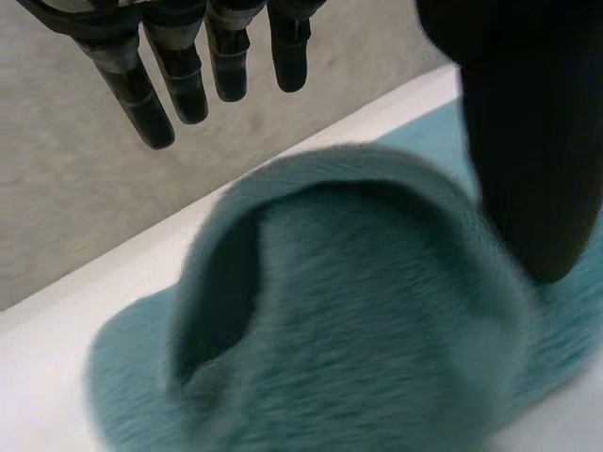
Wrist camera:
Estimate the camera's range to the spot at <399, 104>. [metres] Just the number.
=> 0.643
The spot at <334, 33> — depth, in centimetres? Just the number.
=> 72.6
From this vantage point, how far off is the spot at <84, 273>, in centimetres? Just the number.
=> 49.3
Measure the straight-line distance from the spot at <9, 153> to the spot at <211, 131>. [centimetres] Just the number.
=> 27.9
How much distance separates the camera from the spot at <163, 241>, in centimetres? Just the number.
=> 47.0
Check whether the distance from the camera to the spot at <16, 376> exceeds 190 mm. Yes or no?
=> Yes
